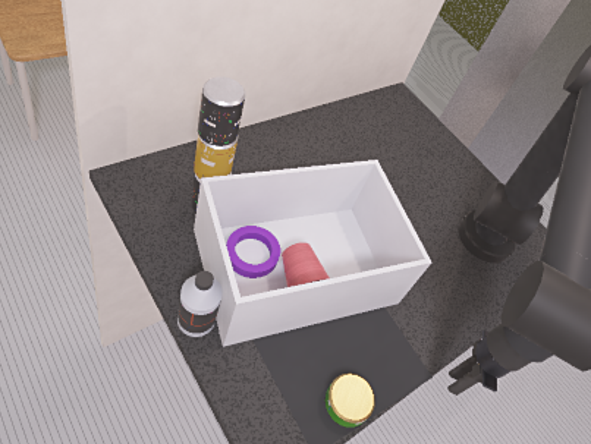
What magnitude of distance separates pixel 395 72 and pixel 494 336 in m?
0.956

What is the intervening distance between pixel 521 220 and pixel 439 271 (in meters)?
0.216

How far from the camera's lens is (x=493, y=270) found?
1.223m

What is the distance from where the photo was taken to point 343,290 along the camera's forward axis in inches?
37.26

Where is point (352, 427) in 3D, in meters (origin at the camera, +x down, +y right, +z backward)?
(0.357, 0.102, -0.937)

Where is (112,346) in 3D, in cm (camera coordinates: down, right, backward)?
(42.7, -63.4, -188.3)

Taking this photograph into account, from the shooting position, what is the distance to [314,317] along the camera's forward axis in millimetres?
1008

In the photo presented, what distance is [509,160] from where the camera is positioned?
222.0 centimetres

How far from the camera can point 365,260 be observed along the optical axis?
115.3 cm

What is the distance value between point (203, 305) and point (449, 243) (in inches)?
25.12

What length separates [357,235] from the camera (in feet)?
3.897

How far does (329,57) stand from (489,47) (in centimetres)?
60.4

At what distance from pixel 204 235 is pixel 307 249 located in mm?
202

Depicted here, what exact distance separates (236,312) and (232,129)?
1.048ft

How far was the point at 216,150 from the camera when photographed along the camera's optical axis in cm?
95.9

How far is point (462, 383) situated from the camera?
873 mm

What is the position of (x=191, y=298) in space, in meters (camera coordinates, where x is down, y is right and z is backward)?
(0.124, -0.172, -0.885)

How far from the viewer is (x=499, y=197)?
1.138m
